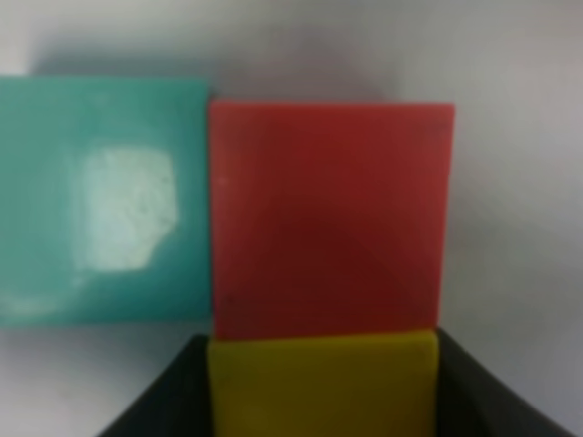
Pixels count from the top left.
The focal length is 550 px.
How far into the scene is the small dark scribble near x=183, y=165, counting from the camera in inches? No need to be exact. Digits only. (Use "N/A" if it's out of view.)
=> N/A
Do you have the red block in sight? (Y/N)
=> Y.
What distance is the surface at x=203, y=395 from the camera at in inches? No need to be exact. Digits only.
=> 4
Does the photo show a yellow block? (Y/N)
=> Y.
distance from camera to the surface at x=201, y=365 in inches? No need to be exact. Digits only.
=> 4
